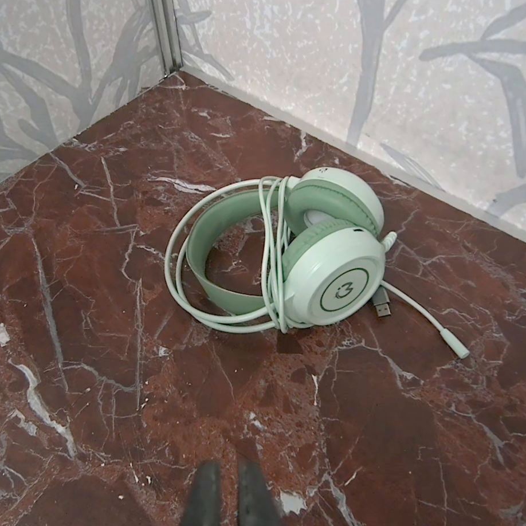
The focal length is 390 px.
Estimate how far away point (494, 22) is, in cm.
37.9
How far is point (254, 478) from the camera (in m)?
0.083
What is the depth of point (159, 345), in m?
0.402
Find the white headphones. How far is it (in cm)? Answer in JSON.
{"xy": [320, 274], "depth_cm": 32.9}
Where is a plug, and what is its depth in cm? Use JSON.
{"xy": [381, 300], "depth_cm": 39.9}
